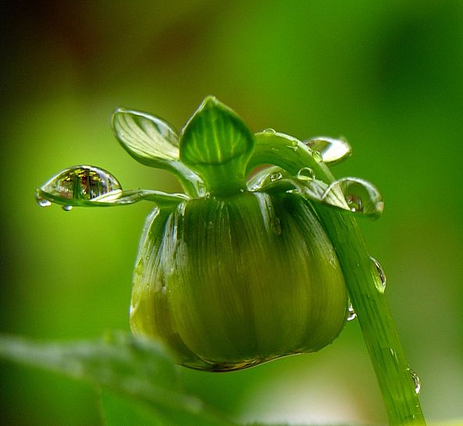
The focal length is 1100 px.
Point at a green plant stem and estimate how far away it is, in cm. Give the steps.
Pixel: (374, 319)
Endpoints: (327, 207), (411, 424)
Size in the image = √((411 − 327)² + (424 − 207)²) = 233 px
True size ≈ 2.0 cm
Depth = focal length × true size ÷ size in the image = 1100 × 2.0 ÷ 233 = 9.4 cm
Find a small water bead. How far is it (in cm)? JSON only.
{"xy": [81, 183], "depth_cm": 9.6}
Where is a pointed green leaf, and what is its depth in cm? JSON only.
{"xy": [217, 147], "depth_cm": 9.5}
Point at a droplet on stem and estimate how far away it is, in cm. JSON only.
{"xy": [379, 275], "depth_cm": 9.8}
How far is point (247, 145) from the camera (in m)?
0.094
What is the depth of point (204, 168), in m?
0.097
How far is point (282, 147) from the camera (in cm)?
9.5
